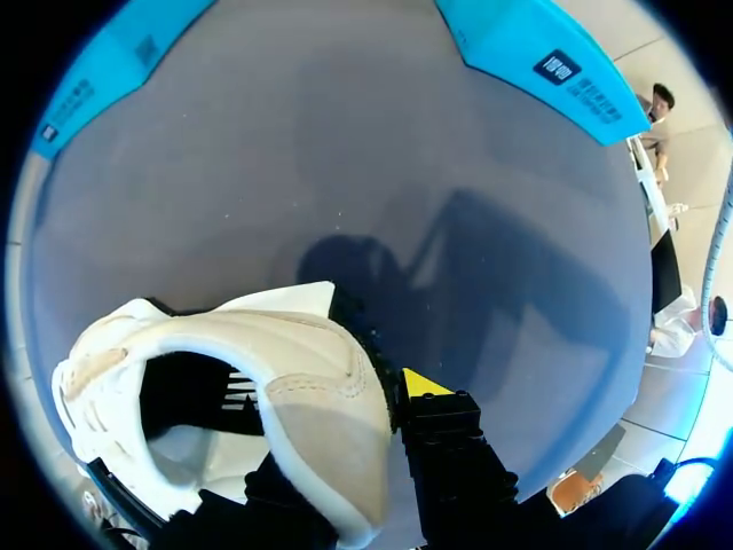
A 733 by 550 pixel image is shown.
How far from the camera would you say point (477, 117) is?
18.7 cm

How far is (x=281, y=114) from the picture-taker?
0.15 metres

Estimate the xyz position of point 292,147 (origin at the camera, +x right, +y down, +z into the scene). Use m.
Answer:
(-0.067, -0.100, 0.150)

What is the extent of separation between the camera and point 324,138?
0.509 ft

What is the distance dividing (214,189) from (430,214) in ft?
0.54

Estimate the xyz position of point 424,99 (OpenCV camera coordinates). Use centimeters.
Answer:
(3.9, -17.0, 17.4)

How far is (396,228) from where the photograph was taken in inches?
6.63

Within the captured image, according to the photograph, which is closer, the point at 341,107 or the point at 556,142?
the point at 341,107

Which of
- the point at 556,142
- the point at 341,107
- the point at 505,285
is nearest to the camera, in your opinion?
the point at 341,107

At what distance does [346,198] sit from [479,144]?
0.14 meters

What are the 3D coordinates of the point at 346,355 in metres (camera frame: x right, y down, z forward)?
(-0.013, 0.026, 0.082)

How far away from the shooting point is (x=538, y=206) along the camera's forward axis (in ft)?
0.67

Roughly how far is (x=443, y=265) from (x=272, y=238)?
0.12 metres

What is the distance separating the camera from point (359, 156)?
162 millimetres

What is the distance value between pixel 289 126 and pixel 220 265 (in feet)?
0.38

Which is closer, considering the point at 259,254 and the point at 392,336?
the point at 259,254

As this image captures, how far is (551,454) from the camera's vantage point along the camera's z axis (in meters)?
0.23

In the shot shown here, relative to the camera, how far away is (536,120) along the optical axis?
8.32 inches

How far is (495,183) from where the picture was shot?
0.623 ft

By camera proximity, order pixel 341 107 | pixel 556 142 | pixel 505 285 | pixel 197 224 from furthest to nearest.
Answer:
pixel 556 142 → pixel 505 285 → pixel 341 107 → pixel 197 224

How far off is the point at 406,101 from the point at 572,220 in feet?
0.76

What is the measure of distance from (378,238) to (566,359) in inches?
10.42
